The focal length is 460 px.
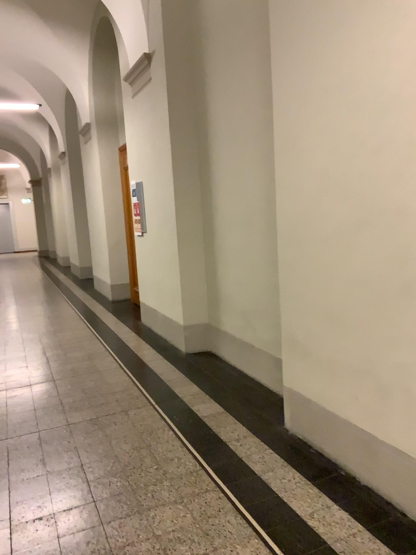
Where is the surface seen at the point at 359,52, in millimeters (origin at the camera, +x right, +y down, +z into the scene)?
(689, -989, 2088)

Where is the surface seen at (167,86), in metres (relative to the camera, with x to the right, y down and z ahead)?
(-0.39, -1.80, 4.51)

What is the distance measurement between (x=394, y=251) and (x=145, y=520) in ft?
5.54

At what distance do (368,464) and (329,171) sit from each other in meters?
1.49

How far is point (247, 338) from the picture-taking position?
13.1 feet

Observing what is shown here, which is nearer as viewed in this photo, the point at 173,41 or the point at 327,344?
the point at 327,344

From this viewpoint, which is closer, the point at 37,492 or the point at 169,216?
the point at 37,492

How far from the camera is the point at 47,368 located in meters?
4.40

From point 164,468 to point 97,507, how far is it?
1.45 feet

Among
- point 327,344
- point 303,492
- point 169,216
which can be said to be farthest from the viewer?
point 169,216

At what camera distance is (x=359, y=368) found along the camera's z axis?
2314 mm

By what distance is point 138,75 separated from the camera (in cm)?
491

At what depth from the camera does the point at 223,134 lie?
4051 millimetres

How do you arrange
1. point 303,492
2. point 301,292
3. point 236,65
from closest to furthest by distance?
1. point 303,492
2. point 301,292
3. point 236,65

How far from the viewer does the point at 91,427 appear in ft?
10.4

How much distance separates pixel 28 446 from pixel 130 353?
1.92 meters

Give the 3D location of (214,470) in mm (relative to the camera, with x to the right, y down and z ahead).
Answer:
(41, 1102, 2564)

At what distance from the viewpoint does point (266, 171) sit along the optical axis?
11.4ft

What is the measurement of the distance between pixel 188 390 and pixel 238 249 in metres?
1.24

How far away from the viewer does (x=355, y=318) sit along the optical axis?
2311 mm

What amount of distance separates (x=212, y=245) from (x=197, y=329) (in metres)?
0.88

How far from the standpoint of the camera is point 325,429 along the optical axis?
2639mm

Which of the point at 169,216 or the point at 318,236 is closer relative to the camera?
the point at 318,236
